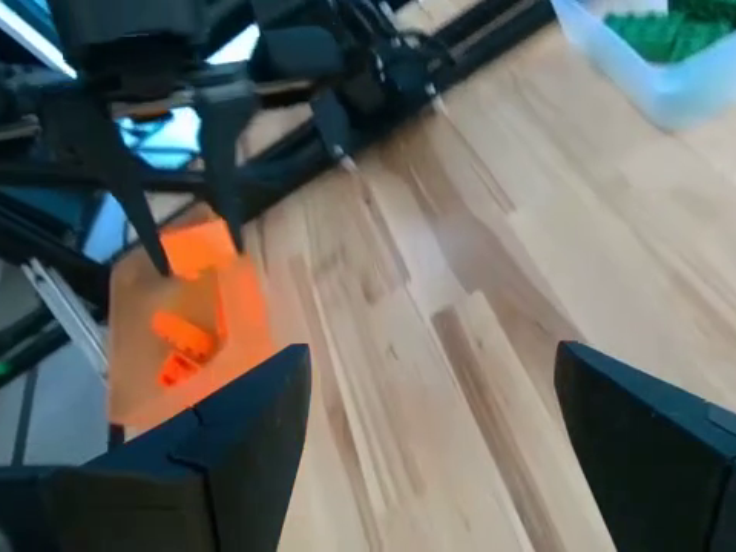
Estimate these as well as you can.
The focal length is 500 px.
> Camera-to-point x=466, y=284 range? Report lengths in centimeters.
38.0
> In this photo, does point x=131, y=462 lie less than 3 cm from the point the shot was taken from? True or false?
False
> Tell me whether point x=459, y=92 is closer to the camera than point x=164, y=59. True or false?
False
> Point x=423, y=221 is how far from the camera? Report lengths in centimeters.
43.0
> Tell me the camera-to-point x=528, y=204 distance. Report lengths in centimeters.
38.7
